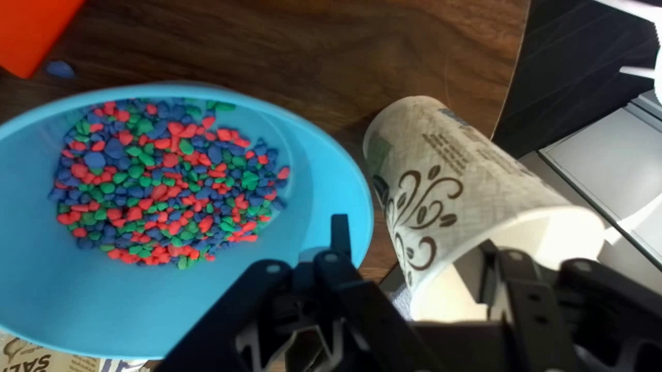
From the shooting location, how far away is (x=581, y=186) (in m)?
1.78

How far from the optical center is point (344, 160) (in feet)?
0.50

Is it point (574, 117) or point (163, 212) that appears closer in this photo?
point (163, 212)

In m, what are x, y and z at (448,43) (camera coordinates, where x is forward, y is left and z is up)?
(0.205, -0.062, 0.079)

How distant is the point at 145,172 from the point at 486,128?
0.21 meters

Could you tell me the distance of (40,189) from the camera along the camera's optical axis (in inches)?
7.07

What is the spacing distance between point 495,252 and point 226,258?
0.18m

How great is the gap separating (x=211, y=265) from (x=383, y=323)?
0.19 meters

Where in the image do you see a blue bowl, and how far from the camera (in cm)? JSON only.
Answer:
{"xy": [331, 180], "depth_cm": 19.2}

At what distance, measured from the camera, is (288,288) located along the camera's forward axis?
4.53 inches

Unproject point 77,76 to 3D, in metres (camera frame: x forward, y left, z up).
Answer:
(0.170, 0.115, 0.050)

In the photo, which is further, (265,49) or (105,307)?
(105,307)

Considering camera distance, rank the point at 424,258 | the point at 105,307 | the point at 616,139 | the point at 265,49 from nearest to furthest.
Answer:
1. the point at 424,258
2. the point at 265,49
3. the point at 105,307
4. the point at 616,139

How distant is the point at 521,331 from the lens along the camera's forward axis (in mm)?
84

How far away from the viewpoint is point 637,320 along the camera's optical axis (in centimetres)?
9.8

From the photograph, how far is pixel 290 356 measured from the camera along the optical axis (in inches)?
15.20

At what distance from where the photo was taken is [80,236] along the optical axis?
0.20m

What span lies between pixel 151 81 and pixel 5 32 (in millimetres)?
57
